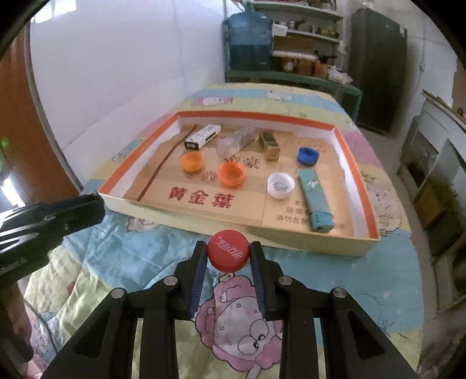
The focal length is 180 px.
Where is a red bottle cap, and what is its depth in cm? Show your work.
Position in the image: (229, 252)
Edges: (219, 231), (238, 270)
Size in the image = √((238 − 219)² + (270 − 231)²) = 43 px
Physical size ≈ 3.0 cm
Distance from the camera = focal length × physical size ÷ size in the image = 180 × 3.0 ÷ 43 = 12.6 cm
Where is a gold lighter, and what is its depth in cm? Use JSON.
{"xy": [269, 144], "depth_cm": 22.5}
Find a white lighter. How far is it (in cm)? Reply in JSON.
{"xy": [202, 137], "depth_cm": 26.1}
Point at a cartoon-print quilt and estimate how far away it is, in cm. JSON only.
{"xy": [238, 318], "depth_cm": 11.6}
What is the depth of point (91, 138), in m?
0.233
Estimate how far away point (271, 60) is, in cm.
79.0
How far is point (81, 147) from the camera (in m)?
0.217
